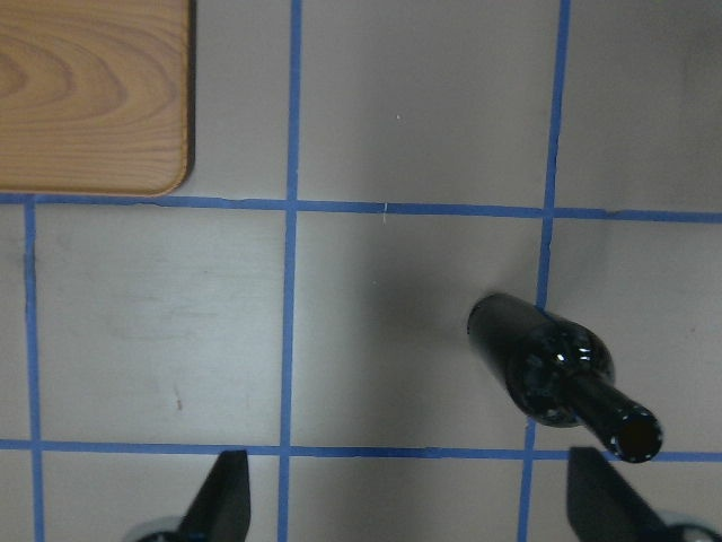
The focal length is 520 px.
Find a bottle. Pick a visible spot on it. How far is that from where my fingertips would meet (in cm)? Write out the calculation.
Where the fingertips would meet: at (404, 460), depth ≈ 16.0 cm
Bottle: at (555, 367), depth ≈ 32.9 cm
Forward = object depth − fingertip depth = 32.9 − 16.0 = 16.9 cm
Right of the fingertips ≈ 10.8 cm
Down from the fingertips ≈ 0.3 cm
Distance = √(forward² + right² + down²) = √(16.9² + 10.8² + 0.3²) = 20.1 cm
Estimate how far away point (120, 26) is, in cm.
46.2
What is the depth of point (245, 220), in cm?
48.5
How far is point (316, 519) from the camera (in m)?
0.52
